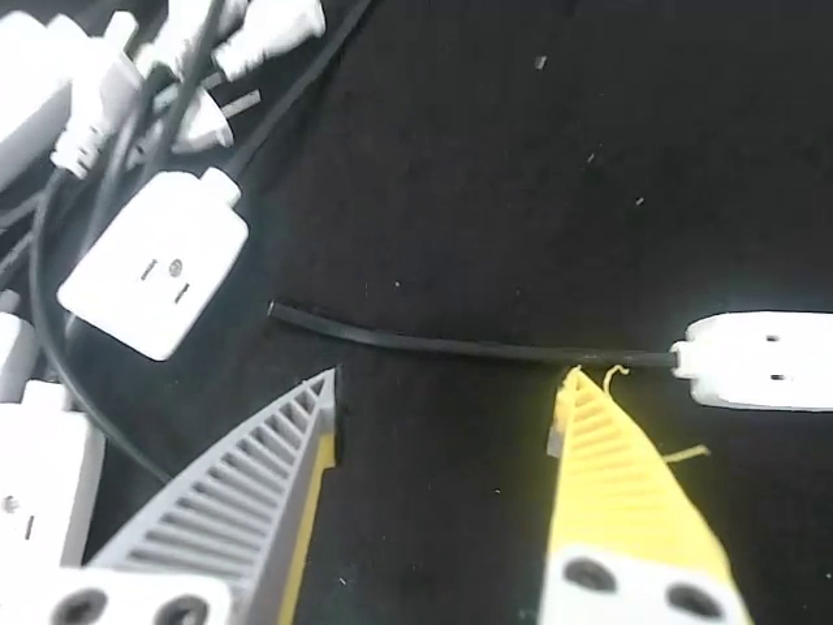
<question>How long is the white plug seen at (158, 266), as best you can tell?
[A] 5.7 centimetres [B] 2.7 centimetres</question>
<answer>A</answer>
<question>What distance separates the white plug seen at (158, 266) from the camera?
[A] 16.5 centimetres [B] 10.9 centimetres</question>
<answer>A</answer>
